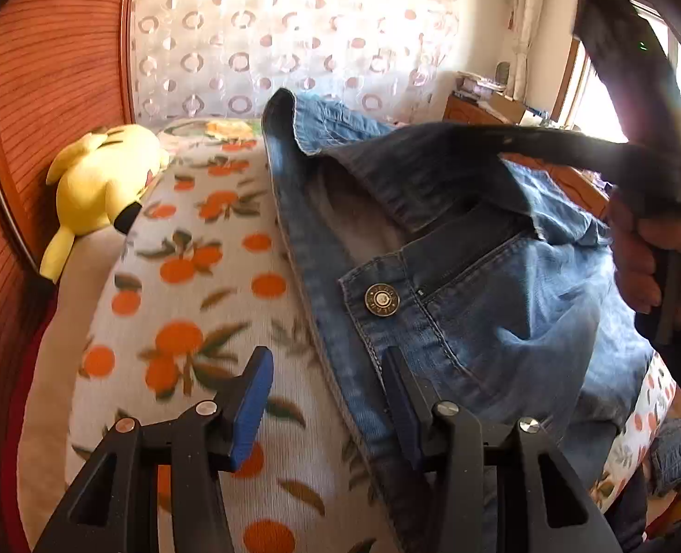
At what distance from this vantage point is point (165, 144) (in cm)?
75.9

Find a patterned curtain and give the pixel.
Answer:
(288, 39)

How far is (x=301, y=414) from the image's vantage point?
0.372 feet

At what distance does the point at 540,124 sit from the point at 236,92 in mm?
1957

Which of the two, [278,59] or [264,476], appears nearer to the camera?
[264,476]

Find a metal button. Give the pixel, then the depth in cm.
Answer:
[381, 299], 15.4 cm

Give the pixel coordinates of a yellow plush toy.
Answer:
(98, 192)

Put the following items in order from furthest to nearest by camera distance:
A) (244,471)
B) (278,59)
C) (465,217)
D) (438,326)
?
(278,59) > (465,217) > (438,326) > (244,471)

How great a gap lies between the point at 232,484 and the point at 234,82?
1.974 m

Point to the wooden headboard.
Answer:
[57, 90]

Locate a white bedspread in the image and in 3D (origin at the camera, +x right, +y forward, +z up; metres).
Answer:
[186, 261], at (-0.096, 0.161, 0.010)

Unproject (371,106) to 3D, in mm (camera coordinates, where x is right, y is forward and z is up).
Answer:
(229, 1739, 1186)

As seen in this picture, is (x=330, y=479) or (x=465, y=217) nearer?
(x=330, y=479)

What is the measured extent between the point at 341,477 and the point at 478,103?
214.6 cm

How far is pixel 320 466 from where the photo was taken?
0.099 meters

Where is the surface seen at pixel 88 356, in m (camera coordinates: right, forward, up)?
(-0.133, 0.102, -0.041)

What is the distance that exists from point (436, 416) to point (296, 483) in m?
0.065

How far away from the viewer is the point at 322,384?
125 millimetres

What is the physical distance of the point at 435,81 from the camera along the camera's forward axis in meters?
1.650

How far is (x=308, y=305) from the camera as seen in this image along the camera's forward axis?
0.151 metres

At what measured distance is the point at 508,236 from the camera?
16.8 cm

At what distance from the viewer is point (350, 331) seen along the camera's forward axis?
14.4cm
